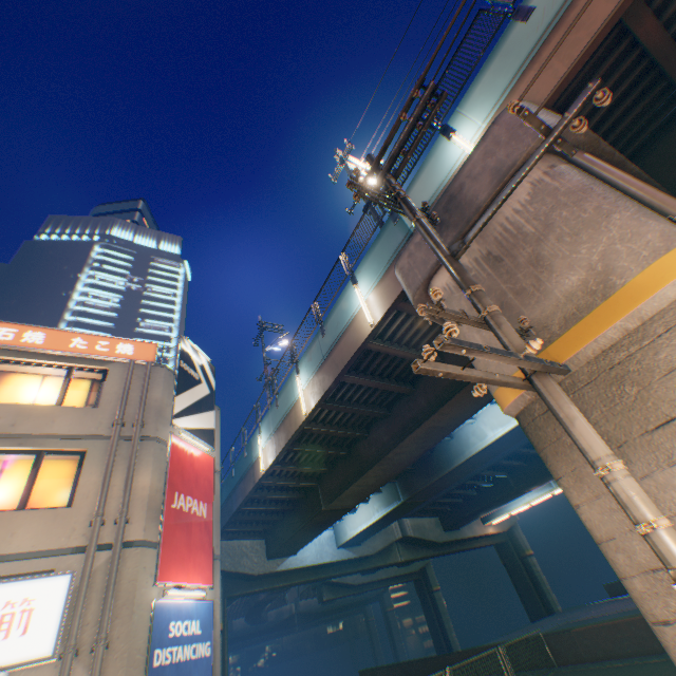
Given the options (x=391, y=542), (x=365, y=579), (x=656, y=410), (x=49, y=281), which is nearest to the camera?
(x=656, y=410)

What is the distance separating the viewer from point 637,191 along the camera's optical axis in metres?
4.79

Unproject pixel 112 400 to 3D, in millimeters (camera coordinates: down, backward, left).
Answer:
(2051, -11031, 7360)

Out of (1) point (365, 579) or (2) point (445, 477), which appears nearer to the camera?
(2) point (445, 477)

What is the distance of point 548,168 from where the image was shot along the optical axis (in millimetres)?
5543

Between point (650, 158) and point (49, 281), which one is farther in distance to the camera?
point (49, 281)

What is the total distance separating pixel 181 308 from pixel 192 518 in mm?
47586

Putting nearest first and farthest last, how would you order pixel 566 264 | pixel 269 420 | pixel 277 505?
pixel 566 264 < pixel 269 420 < pixel 277 505

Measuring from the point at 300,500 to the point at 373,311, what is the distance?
1437cm

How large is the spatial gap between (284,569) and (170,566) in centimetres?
1621

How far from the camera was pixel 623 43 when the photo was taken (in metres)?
6.36

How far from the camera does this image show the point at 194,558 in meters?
10.4

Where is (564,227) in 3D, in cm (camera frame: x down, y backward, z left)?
(-166, -509, -341)

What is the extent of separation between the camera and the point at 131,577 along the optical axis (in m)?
8.36

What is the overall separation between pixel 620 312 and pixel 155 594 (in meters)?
11.7

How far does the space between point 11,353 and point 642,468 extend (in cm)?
1533

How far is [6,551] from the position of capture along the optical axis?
7.68 meters

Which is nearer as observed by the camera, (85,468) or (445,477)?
(85,468)

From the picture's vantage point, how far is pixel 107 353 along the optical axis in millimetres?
11922

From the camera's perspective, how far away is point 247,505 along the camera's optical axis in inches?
759

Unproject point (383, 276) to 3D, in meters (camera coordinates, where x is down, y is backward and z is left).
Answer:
(-1.88, -10.28, -1.40)

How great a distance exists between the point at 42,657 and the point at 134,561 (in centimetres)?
210

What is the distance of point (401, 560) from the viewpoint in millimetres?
28391
